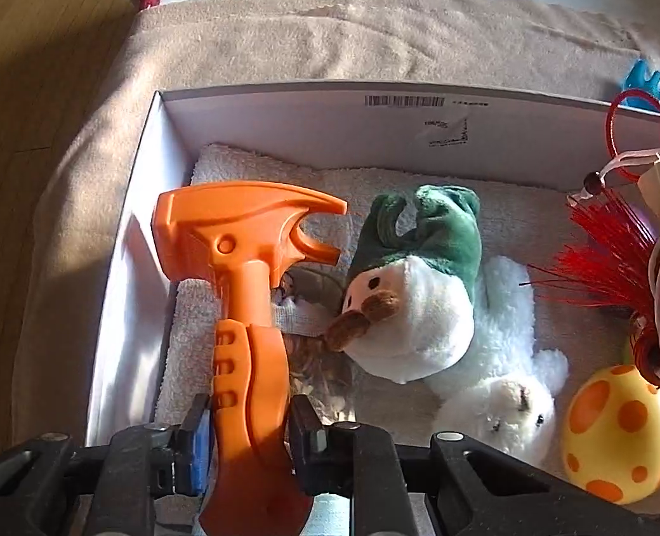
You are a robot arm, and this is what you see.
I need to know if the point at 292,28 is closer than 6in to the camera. No
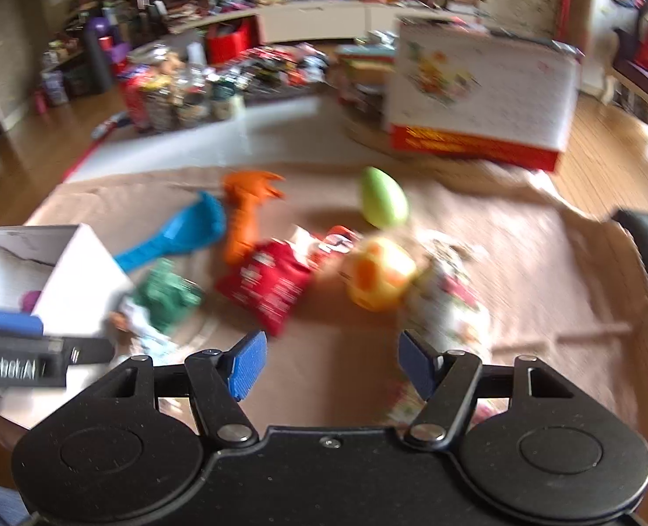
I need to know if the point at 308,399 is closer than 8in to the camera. No
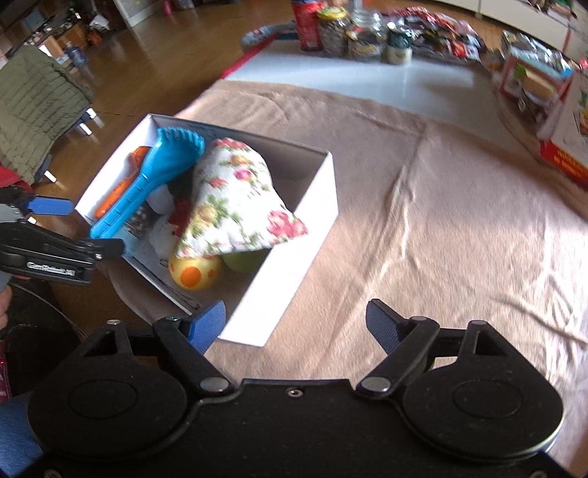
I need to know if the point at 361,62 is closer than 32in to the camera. Yes
